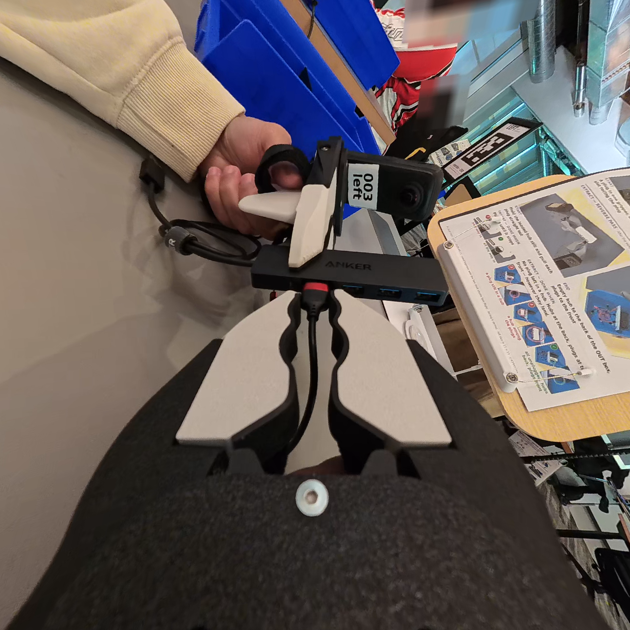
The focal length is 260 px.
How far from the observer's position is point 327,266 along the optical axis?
0.150m

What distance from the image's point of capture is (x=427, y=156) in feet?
4.436

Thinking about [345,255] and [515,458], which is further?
[345,255]

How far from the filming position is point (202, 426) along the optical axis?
6.6cm

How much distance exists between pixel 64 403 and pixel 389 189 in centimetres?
26.5

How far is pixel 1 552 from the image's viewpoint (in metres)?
0.098

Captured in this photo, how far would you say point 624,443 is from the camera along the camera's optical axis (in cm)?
130.5

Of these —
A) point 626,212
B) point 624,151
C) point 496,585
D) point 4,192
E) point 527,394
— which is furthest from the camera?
point 624,151

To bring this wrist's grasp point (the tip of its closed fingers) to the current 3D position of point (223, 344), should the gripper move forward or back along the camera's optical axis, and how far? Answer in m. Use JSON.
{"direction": "back", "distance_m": 0.052}

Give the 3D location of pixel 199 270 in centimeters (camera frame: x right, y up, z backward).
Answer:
(-9.3, 3.5, -21.2)

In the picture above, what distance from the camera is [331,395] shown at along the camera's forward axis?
7.4 cm

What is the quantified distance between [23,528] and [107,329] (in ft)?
0.292

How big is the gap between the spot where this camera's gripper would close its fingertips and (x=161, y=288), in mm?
114

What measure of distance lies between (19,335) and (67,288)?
0.032 m

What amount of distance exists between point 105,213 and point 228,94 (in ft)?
0.459

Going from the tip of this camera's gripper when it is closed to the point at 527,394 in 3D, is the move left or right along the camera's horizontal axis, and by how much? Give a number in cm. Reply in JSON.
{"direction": "right", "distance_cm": 25.4}

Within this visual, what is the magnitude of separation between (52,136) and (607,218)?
0.595 meters

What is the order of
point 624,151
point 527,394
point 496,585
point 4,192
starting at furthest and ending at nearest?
point 624,151
point 527,394
point 4,192
point 496,585

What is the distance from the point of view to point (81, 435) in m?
0.125

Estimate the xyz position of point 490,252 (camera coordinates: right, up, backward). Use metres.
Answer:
(0.251, 0.089, -0.378)

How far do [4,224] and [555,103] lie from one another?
6839mm

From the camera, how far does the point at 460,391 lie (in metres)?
0.075

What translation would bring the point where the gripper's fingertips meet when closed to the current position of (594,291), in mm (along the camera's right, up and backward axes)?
(352, 20, -189)

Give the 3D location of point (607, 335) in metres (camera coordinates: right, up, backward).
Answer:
(0.349, -0.024, -0.315)

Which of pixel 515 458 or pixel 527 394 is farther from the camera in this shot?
pixel 527 394

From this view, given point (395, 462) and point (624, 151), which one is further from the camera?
point (624, 151)

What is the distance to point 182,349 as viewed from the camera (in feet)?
0.581
